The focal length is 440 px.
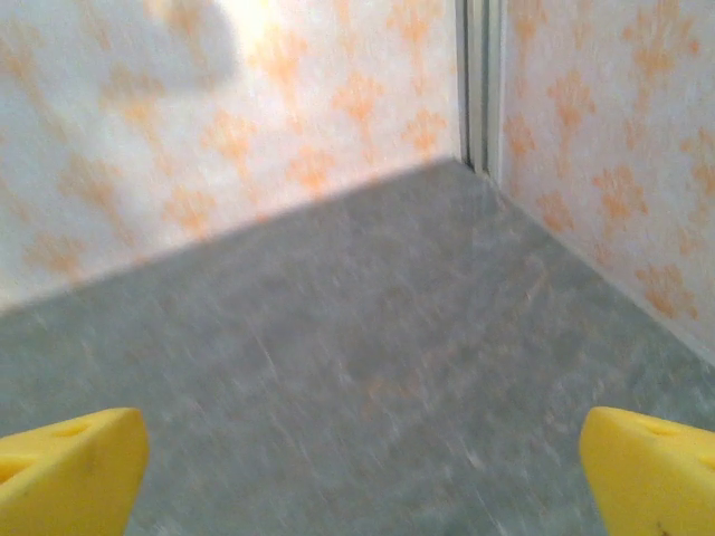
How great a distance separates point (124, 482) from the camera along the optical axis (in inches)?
3.39

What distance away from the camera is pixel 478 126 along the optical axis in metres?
0.508

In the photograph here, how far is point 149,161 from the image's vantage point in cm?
43.6

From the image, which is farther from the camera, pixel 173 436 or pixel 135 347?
pixel 135 347

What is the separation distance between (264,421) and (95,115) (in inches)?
12.54

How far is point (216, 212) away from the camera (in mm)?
490

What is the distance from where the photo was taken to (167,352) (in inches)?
14.59

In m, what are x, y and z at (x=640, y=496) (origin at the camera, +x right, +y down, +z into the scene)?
(0.048, 0.040, 0.075)

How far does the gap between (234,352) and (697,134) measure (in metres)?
0.373

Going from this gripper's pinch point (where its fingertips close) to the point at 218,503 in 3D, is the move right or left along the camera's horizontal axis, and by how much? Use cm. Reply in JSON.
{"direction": "left", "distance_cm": 8.9}

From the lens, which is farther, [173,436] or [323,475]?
[173,436]

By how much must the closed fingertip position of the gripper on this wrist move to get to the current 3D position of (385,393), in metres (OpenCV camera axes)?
(0.016, 0.055, 0.211)

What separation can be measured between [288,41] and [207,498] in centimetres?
39.0

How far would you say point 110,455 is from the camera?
3.19 inches

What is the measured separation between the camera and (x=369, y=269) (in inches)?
15.92

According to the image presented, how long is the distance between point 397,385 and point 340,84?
31.6 cm

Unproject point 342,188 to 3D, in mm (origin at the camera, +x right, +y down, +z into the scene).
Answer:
(-24, -91, 524)

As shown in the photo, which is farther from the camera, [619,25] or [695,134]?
[619,25]

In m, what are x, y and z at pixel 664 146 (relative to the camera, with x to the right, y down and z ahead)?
(0.220, -0.086, 0.316)

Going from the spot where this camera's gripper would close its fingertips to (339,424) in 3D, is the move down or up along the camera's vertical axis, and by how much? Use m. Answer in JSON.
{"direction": "down", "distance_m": 0.073}

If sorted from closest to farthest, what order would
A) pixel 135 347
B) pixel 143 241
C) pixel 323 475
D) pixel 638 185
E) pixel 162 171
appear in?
1. pixel 323 475
2. pixel 638 185
3. pixel 135 347
4. pixel 162 171
5. pixel 143 241

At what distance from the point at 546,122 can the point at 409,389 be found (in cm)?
29.9

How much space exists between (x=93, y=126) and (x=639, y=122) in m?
0.468

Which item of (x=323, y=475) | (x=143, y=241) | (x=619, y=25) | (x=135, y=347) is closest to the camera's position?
(x=323, y=475)

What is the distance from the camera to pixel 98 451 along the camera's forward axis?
7.8cm

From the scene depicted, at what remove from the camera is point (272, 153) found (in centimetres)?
47.4

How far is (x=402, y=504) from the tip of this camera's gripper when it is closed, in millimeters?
187
